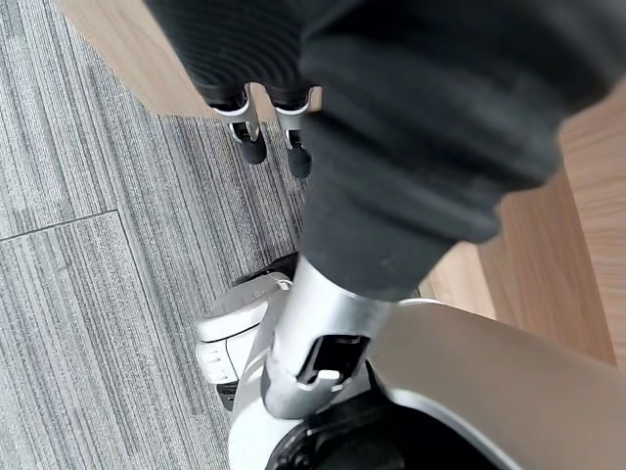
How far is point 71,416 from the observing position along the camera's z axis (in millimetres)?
561

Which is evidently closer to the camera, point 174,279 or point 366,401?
point 366,401

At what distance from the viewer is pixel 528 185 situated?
0.062 m

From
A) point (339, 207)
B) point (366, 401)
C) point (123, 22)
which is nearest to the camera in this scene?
point (339, 207)

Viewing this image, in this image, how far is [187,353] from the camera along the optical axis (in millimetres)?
583

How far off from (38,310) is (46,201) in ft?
0.657

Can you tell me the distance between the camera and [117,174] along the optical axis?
1.869ft

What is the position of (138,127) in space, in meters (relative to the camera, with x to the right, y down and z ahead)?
(-0.338, -0.234, 0.573)

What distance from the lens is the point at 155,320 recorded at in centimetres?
57.8

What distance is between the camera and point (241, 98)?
0.380 feet

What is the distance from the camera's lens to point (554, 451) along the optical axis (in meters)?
0.087

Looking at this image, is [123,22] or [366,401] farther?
[123,22]

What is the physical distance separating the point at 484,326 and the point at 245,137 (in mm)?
149

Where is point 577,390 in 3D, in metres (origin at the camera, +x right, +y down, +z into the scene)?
(0.094, 0.050, 0.111)

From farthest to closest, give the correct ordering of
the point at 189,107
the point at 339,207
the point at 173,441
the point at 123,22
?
the point at 173,441 → the point at 189,107 → the point at 123,22 → the point at 339,207

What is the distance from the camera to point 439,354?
0.411ft

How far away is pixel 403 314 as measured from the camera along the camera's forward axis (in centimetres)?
14.5

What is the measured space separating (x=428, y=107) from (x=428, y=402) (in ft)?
0.310

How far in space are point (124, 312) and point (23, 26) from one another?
56.6 centimetres

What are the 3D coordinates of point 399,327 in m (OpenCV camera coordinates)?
(0.036, 0.034, 0.139)

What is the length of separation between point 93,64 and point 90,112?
90 mm

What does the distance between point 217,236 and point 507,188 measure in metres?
0.577

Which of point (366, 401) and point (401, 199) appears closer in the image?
point (401, 199)
